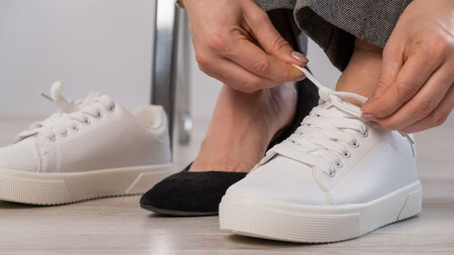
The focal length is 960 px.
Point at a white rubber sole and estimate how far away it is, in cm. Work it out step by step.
Location: (317, 217)
Endpoints: (221, 222), (420, 210)
Size in pixels = sqrt((420 - 221)^2 + (222 - 210)^2) = 199 px
Physical size: about 18.9 cm
Distance = focal length * physical size / size in pixels = 960 * 18.9 / 199 = 91.2 cm
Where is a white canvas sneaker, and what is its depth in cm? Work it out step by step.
Location: (326, 179)
Endpoints: (219, 217), (413, 150)
Size in pixels = sqrt((413 - 219)^2 + (217 - 150)^2) = 205 px
Physical size: about 20.3 cm
Distance = focal length * physical size / size in pixels = 960 * 20.3 / 205 = 95.1 cm
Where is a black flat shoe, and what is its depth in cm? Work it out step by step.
Location: (212, 182)
Endpoints: (160, 213), (318, 99)
Size in pixels = sqrt((318 - 160)^2 + (213 - 99)^2) = 195 px
Physical size: about 20.9 cm
Distance = focal length * physical size / size in pixels = 960 * 20.9 / 195 = 102.9 cm
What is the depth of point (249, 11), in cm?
102.6
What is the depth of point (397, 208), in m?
0.999
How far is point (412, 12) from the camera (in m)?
0.925
